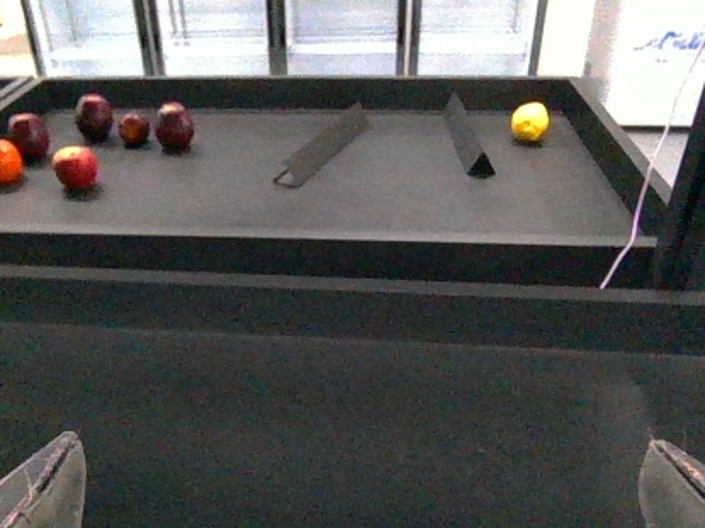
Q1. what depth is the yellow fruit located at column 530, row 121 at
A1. Its depth is about 132.5 cm.

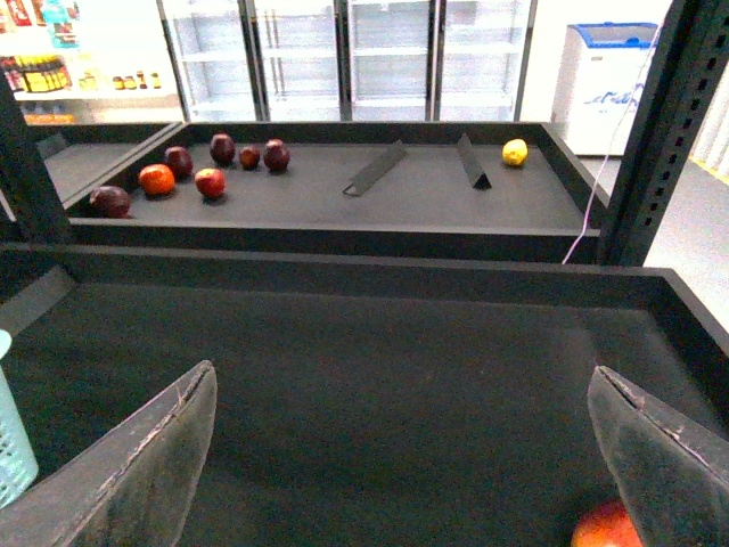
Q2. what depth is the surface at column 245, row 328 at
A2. Its depth is about 72.9 cm.

